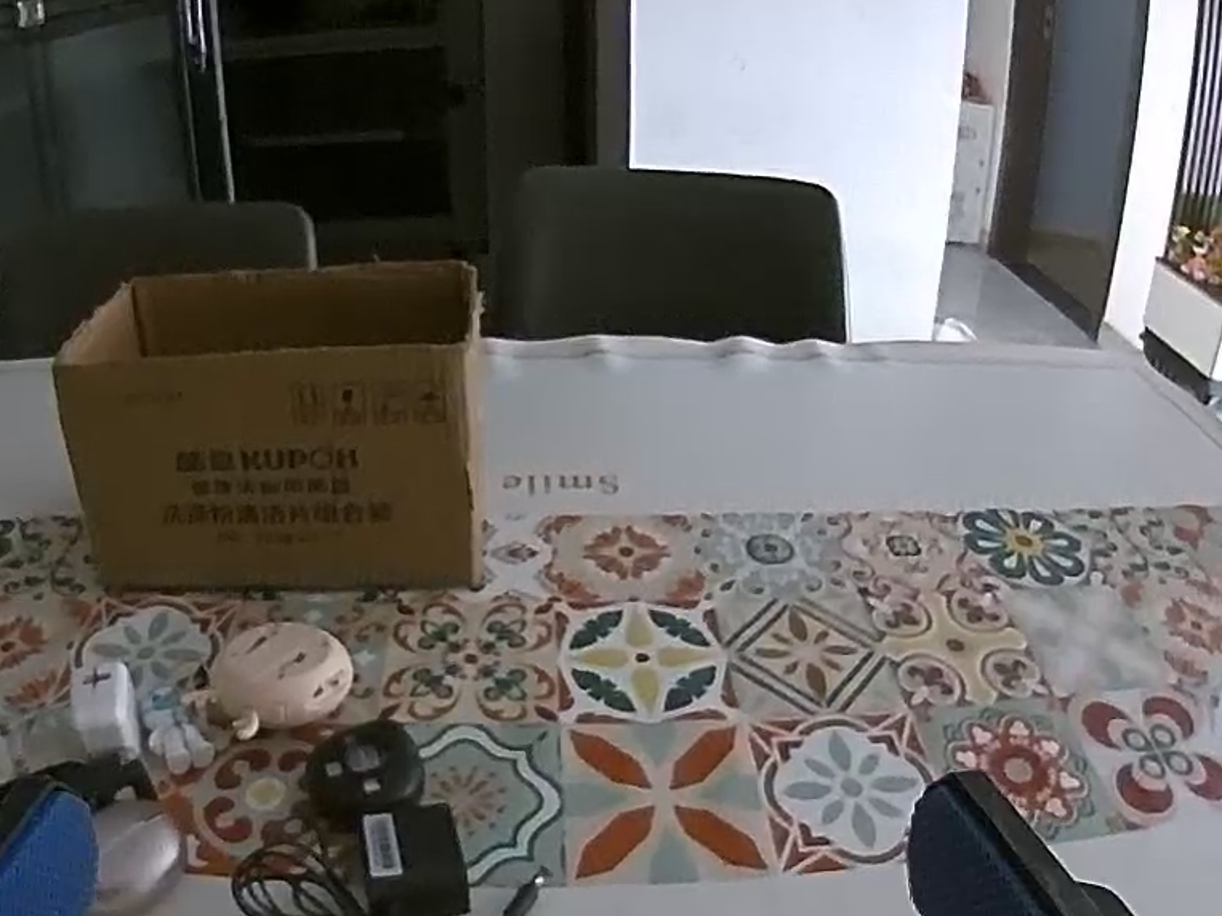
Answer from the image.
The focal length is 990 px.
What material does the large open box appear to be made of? Corrugated cardboard.
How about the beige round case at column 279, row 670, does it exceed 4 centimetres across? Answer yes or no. yes
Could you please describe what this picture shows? The picture shows a table with a colourful tile-patterned covering, on which stand an open brown box and several small items, including a black adapter with a cable, with dark chairs behind it and two blue-padded gripper fingers at the lower edges.
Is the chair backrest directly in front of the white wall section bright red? No, it is dark grey or black.
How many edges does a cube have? A cube has twelve edges.
